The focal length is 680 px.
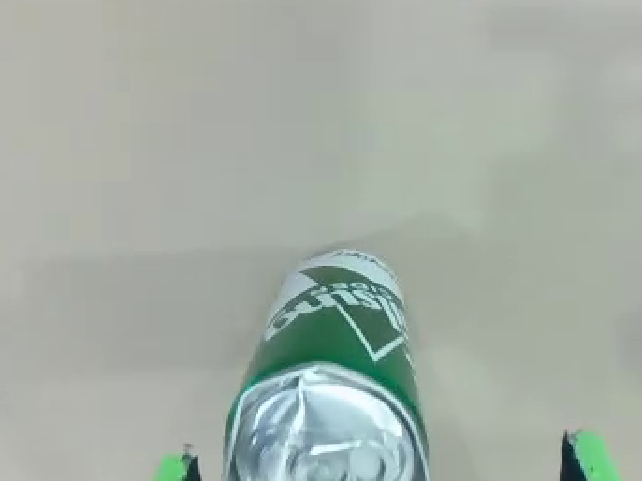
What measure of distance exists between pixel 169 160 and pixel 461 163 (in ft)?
0.411

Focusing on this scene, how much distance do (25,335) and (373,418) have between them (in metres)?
0.219

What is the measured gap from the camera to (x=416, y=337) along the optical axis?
288 millimetres

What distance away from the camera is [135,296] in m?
0.296

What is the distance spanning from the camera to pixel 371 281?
9.41 inches

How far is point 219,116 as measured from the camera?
0.923 ft

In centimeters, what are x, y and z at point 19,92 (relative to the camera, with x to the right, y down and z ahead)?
(-14.2, -6.8, 28.8)

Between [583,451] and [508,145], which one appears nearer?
[583,451]

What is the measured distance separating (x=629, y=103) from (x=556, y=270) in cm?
8.0

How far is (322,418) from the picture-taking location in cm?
15.2

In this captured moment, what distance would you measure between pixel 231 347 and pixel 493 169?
0.138 metres

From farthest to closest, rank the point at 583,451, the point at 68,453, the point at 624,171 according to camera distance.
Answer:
1. the point at 68,453
2. the point at 624,171
3. the point at 583,451

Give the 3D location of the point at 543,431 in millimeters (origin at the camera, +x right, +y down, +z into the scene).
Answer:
(102, 89, 289)

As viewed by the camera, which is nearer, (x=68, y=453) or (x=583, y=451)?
(x=583, y=451)

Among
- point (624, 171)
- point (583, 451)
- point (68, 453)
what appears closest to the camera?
point (583, 451)

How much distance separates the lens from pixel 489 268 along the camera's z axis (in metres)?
0.280

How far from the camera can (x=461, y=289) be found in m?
0.283

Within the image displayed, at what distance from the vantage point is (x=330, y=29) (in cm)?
27.2

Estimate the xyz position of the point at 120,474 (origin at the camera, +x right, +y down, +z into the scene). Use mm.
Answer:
(-102, 115, 311)

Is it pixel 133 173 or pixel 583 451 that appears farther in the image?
pixel 133 173

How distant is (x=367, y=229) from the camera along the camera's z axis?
28.3cm

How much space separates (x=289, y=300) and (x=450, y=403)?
0.366 feet

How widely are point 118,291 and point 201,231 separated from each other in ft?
0.160
